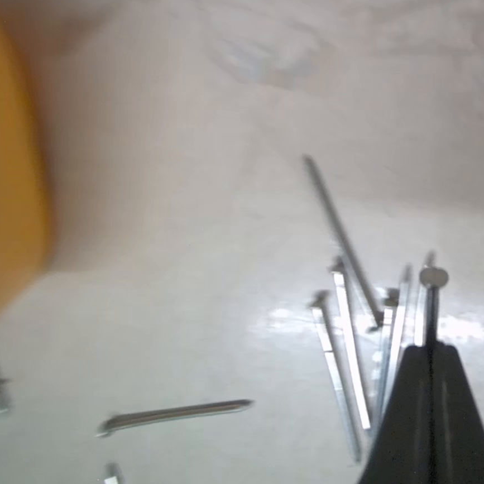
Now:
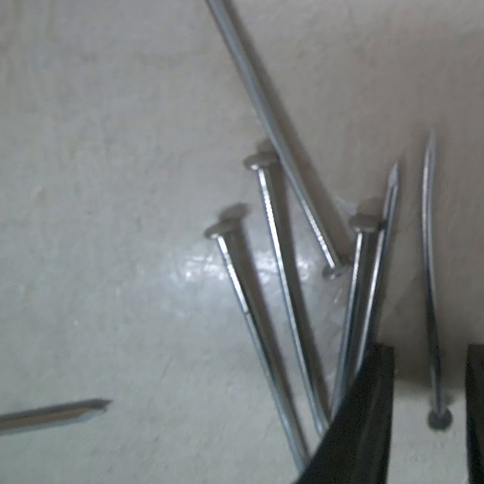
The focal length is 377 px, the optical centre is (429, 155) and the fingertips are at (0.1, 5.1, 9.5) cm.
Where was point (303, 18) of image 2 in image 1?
[360, 196]
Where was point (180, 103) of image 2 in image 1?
[299, 238]
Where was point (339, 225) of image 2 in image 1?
[376, 302]
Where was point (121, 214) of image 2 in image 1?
[267, 294]
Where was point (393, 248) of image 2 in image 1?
[405, 315]
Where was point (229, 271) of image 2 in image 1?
[318, 327]
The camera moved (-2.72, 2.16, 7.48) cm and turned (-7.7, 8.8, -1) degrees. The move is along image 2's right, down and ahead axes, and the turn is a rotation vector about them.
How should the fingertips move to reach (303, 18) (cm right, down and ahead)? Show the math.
Same point in image 1: (360, 196)
Lens distortion: small, but non-square pixels can throw off triangulation
Depth: about 8.0 cm
Right of the camera: about -2.7 cm
Down from the camera: about -2.7 cm
Offset = (right, down, depth) - fingertips = (-2.7, -2.7, 8.0) - (0.1, 5.1, 9.5) = (-2.8, -7.8, -1.5) cm
Between the fingers? no
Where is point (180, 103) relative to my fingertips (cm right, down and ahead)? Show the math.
Same point in image 1: (299, 238)
Lens distortion: small, but non-square pixels can throw off triangulation
Depth: about 8.3 cm
Right of the camera = (x - centre x) * depth / focal length = (180 - 429) * 8.3 / 377 = -5.5 cm
Down from the camera = (y - centre y) * depth / focal length = (103 - 155) * 8.3 / 377 = -1.1 cm
Offset = (right, down, depth) - fingertips = (-5.5, -1.1, 8.3) - (0.1, 5.1, 9.5) = (-5.6, -6.2, -1.2) cm
Between the fingers? no
